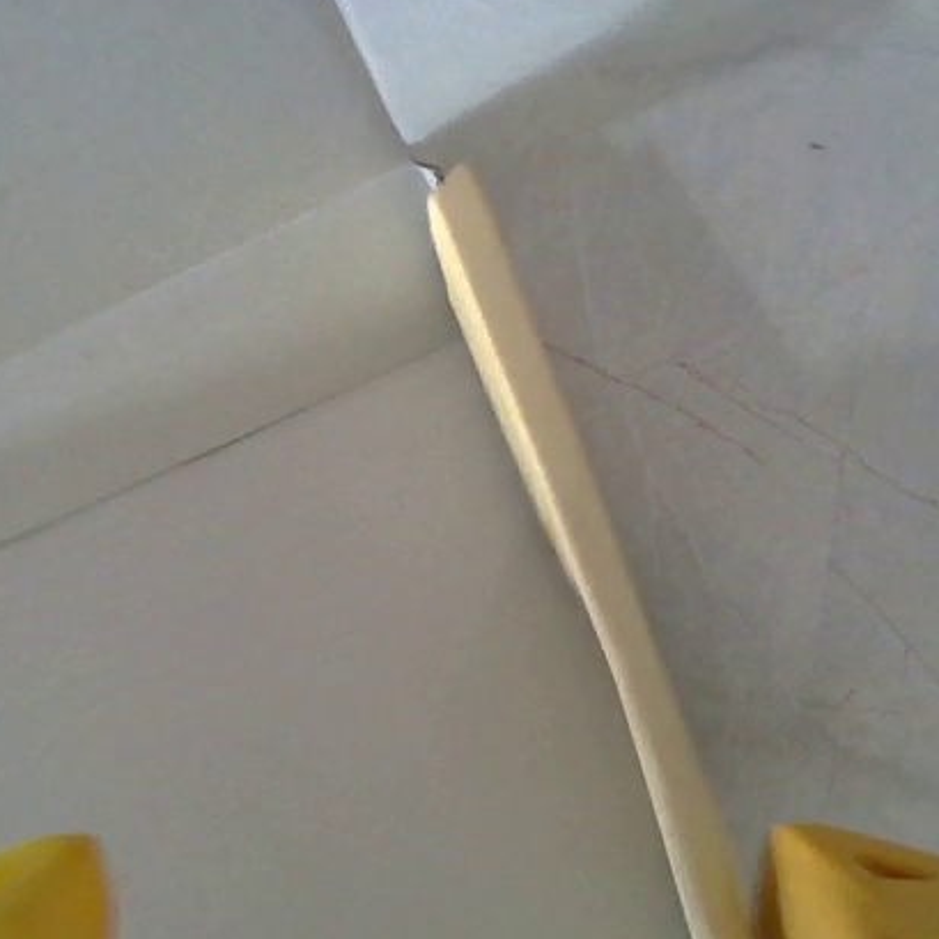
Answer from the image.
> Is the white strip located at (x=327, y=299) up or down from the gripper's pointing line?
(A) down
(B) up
(B) up
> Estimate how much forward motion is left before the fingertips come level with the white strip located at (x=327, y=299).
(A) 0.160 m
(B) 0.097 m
(B) 0.097 m
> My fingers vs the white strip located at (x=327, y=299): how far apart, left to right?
left by 0.018 m
